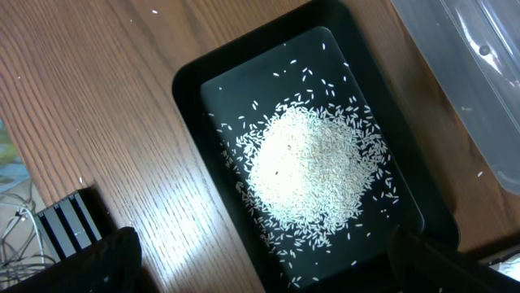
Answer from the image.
Is the gripper currently to the right of the black tray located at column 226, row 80, so that it must move left? True or false?
Answer:
True
Tool tip moves 54 cm along its heading. Still short of the black tray afterwards? True or false?
Answer:
False
What up/down adjustment of the end effector, in its own frame, centers it on the black tray? In centimetres, please.
Answer:
Up: 1.1 cm
